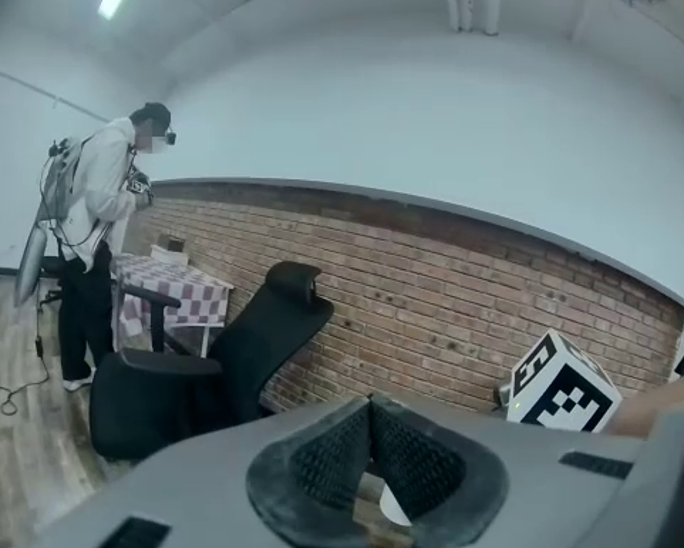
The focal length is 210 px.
Input: The spot at pixel (215, 165) vs the spot at pixel (542, 292): how much deeper into the scene is the first, in m? Leave out the unit.
Output: 0.67
Input: checking depth order, the spot at pixel (504, 299) or the spot at pixel (201, 165) nearer the camera?
Output: spot at pixel (504, 299)
Input: Tell me the distance between the camera and the spot at pixel (177, 245). In m, please. Leave out the unit.
Output: 1.40
Input: Need depth of the spot at pixel (289, 396) from the camera. In m, please. Leave out the unit.
Output: 1.12
Input: Given 3 m, is the spot at pixel (174, 258) nearer the camera than that?
Output: yep
Input: How distant is the spot at pixel (289, 396) from the spot at pixel (215, 165), in m? Leave out the unit.
Output: 1.63
